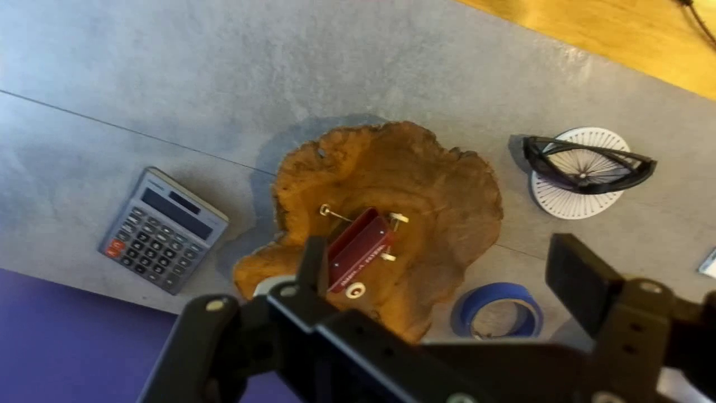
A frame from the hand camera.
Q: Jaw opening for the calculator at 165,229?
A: 101 millimeters.
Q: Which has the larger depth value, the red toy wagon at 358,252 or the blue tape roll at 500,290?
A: The blue tape roll.
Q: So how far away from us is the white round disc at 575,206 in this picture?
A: 462 millimeters.
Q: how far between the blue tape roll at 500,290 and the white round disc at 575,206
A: 131 millimeters.
